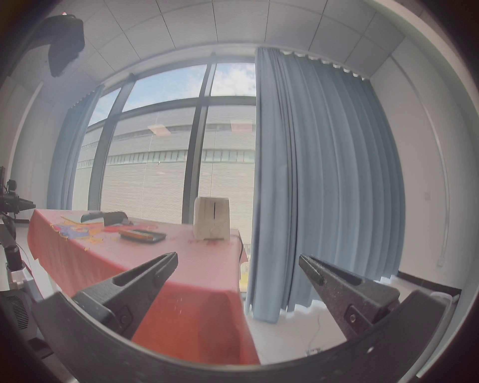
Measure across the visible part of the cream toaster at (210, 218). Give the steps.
True size ≈ 13.5 cm
Edge pixels: (194, 218), (229, 219)
Size in the image = sqrt((229 - 194)^2 + (219 - 218)^2) = 35 px
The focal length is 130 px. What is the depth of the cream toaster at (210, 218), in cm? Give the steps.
Depth = focal length * true size / size in the image = 130 * 13.5 / 35 = 50.1 cm
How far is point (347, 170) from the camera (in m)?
0.941
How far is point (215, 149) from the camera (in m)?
1.206
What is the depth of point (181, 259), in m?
0.268
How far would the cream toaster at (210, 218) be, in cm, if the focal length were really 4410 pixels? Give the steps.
Depth = focal length * true size / size in the image = 4410 * 13.5 / 35 = 1701.0 cm
